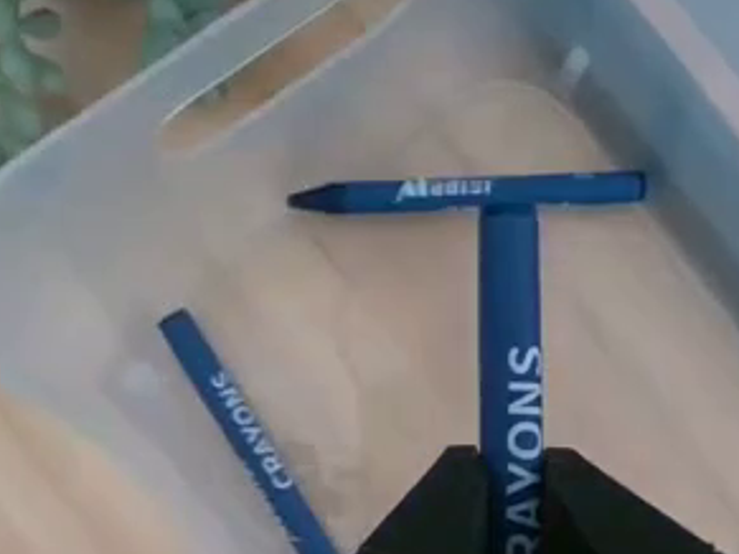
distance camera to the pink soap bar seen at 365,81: Not in view
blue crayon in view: True
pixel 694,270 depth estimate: 20.7 centimeters
